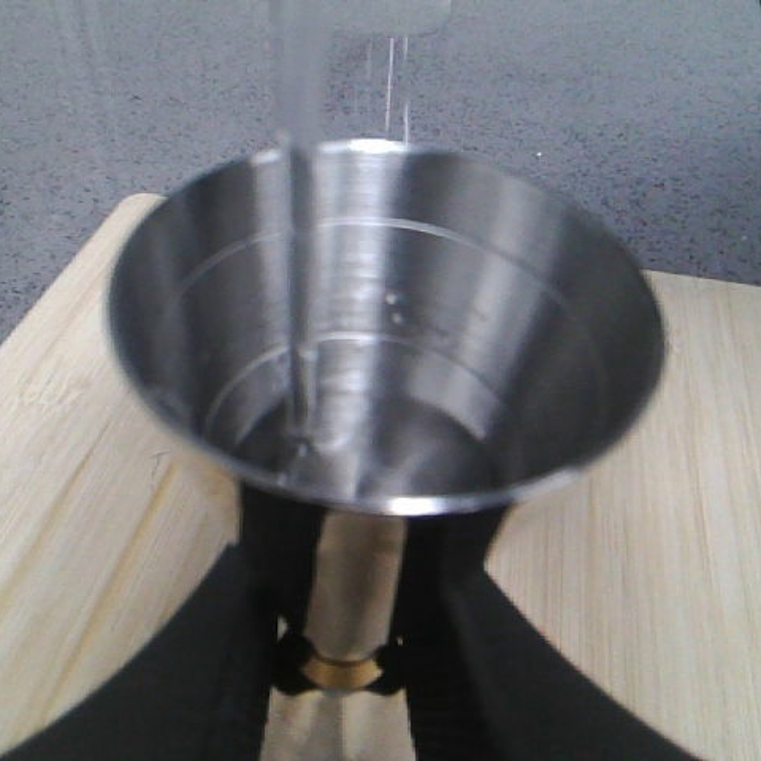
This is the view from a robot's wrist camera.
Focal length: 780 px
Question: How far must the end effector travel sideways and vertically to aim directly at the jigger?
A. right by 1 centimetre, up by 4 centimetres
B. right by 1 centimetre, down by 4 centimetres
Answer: A

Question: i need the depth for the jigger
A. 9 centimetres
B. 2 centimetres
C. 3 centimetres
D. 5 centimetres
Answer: A

